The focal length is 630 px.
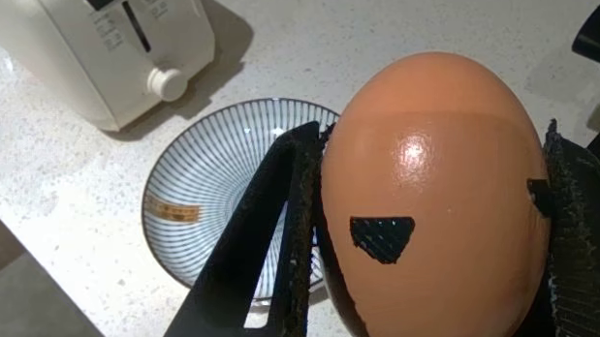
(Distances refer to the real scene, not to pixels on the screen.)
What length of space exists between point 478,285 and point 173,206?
429 mm

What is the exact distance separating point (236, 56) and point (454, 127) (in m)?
0.53

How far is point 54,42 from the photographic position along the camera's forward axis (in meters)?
0.47

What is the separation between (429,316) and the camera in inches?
3.74

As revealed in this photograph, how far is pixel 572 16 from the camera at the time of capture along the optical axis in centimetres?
58.6

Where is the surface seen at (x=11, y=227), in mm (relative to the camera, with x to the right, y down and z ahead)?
(-229, 47, 529)

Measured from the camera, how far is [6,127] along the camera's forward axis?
1.947ft

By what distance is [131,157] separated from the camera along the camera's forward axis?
0.55 m

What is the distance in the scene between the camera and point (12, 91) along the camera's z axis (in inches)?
24.36

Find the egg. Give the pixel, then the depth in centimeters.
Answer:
(433, 209), 9.0 centimeters

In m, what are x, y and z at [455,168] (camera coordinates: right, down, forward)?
(0.023, 0.000, 0.090)

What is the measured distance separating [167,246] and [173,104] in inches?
6.21

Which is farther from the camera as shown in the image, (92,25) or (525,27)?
(525,27)

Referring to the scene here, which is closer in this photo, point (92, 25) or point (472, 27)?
point (92, 25)

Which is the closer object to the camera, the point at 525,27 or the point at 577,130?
the point at 577,130

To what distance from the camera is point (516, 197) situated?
92 millimetres

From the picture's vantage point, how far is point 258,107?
0.53 metres

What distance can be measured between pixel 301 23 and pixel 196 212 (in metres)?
0.23
